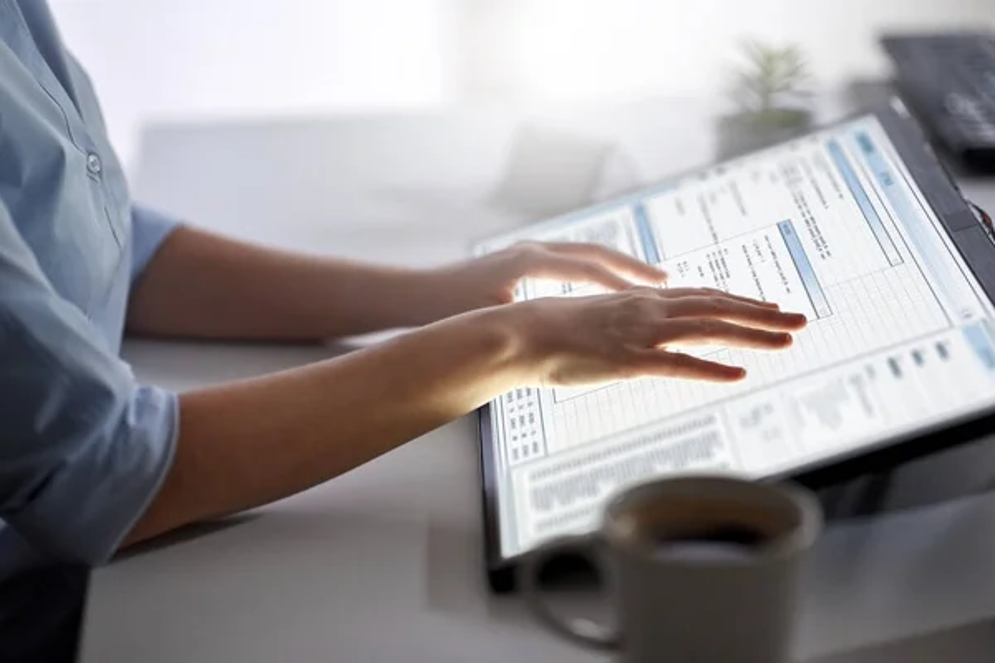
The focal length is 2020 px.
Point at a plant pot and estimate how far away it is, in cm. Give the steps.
Position in the image: (758, 130)
Edge pixels: (717, 140), (811, 116)
Size in the image = sqrt((811 - 717)**2 + (140 - 116)**2) = 97 px
True size ~ 10.0 cm
Depth = focal length * true size / size in the image = 2020 * 10.0 / 97 = 208.2 cm
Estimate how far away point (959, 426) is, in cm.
142.1
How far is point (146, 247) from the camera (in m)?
1.89
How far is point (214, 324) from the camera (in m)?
1.88
